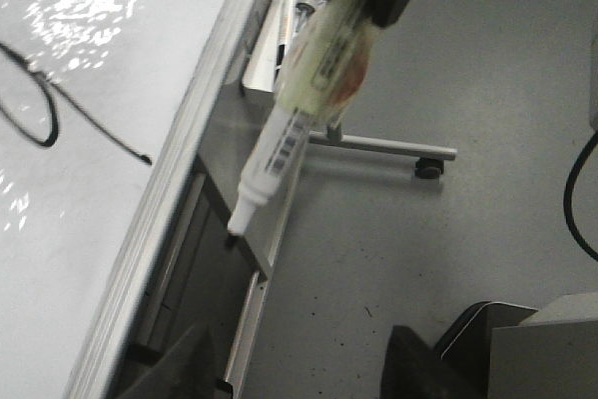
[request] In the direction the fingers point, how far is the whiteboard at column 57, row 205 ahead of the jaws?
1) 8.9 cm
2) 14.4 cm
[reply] 2
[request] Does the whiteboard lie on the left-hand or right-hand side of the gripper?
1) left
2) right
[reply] 1
